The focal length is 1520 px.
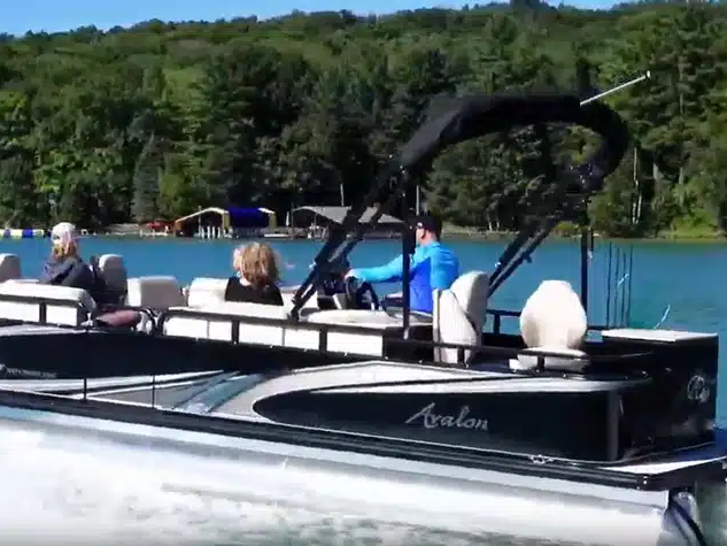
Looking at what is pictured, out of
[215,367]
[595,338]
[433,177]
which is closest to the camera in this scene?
[215,367]

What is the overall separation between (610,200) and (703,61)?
435 inches

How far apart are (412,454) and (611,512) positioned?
1.21m

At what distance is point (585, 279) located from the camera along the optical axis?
9753 millimetres

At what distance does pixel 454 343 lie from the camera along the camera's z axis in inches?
347

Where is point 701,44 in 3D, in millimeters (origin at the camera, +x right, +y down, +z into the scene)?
(17139, -11601, 77255)

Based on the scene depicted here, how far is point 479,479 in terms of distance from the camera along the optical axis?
858 centimetres

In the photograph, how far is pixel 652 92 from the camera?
244 ft

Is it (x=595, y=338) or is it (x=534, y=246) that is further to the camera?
(x=595, y=338)

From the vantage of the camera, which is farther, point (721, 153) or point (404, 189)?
point (721, 153)

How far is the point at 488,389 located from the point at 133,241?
238 ft

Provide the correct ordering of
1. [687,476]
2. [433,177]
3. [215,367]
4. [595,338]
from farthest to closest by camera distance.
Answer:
1. [433,177]
2. [595,338]
3. [215,367]
4. [687,476]

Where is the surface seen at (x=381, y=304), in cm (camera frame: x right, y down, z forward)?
(12, 21, 1030)

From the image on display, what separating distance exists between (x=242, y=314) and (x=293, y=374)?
580 millimetres

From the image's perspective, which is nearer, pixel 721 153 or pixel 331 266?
pixel 331 266

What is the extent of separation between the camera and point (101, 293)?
11.0 m

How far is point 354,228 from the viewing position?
29.8 ft

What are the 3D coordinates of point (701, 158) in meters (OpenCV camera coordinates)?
(16.14, -5.49, 72.76)

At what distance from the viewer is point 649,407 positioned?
852 centimetres

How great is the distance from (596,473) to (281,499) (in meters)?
2.20

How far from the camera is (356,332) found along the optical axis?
9.04 m

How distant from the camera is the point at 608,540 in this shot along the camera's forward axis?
827cm

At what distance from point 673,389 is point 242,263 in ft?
9.99
